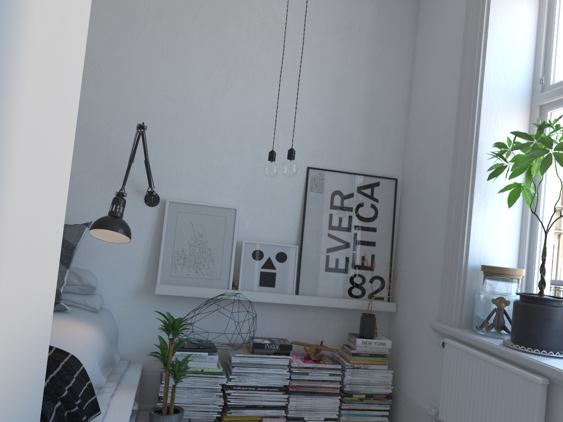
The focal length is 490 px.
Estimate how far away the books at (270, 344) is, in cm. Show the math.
Edge pixels: (250, 344), (292, 345)
Actual size ~ 25.2 cm
Size in pixels = sqrt((292 - 250)**2 + (345 - 344)**2) = 42 px
Distance from the camera = focal length * actual size / size in pixels = 490 * 25.2 / 42 = 294.0 cm
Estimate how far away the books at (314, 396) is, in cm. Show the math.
Edge pixels: (288, 395), (339, 395)
Actual size ~ 31.3 cm
Size in pixels = 339 - 288 = 51 px
Distance from the camera = focal length * actual size / size in pixels = 490 * 31.3 / 51 = 300.7 cm
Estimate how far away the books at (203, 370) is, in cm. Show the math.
Edge pixels: (187, 370), (222, 369)
Actual size ~ 20.6 cm
Size in pixels = sqrt((222 - 187)**2 + (370 - 369)**2) = 35 px
Distance from the camera = focal length * actual size / size in pixels = 490 * 20.6 / 35 = 288.4 cm
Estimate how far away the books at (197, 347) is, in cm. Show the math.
Edge pixels: (178, 348), (217, 349)
Actual size ~ 22.6 cm
Size in pixels = sqrt((217 - 178)**2 + (349 - 348)**2) = 39 px
Distance from the camera = focal length * actual size / size in pixels = 490 * 22.6 / 39 = 283.9 cm
